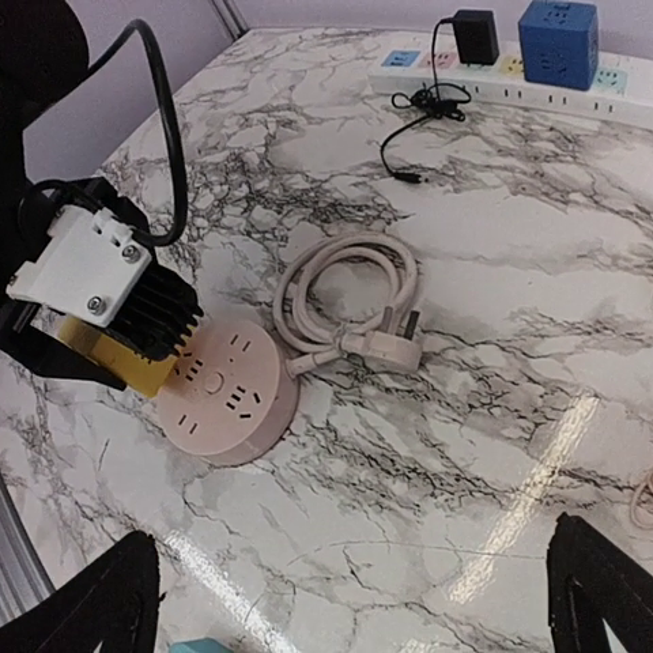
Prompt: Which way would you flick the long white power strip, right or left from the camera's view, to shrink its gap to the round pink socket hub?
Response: left

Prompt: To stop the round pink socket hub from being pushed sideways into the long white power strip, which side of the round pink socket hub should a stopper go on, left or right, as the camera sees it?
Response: right

